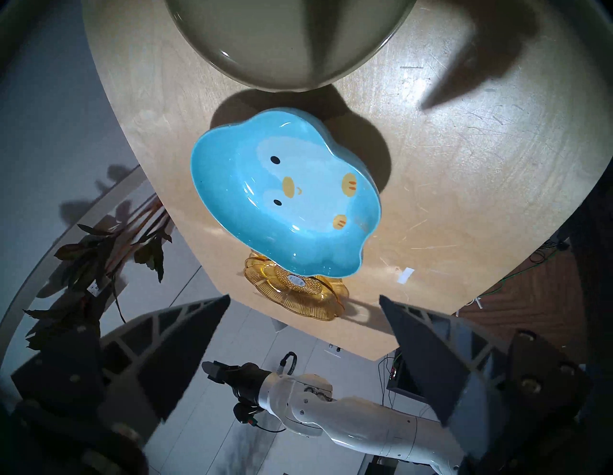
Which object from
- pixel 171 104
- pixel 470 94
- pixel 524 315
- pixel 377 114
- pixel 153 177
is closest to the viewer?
pixel 470 94

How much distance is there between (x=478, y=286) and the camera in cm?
28.1

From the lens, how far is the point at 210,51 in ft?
0.562

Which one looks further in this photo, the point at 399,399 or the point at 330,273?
the point at 399,399

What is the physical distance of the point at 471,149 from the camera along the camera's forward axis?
17.1cm

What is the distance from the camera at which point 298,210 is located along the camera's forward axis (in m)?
0.314

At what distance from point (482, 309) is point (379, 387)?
49.62 inches

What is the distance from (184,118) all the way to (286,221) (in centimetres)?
19.1

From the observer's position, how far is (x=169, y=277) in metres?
2.091

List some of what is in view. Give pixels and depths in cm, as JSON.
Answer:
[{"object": "blue plate", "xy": [285, 192], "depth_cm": 29.6}]

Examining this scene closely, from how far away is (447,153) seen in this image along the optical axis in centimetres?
18.3

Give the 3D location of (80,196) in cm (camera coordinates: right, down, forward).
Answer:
(-131.8, -24.4, 115.7)

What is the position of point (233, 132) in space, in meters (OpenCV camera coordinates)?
(-0.068, -0.103, 0.219)

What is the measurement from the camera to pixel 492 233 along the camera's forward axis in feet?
0.712

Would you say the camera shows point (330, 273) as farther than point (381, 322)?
No

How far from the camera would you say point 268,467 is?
1.677 metres

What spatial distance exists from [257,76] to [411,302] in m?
0.380

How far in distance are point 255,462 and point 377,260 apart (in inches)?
95.43
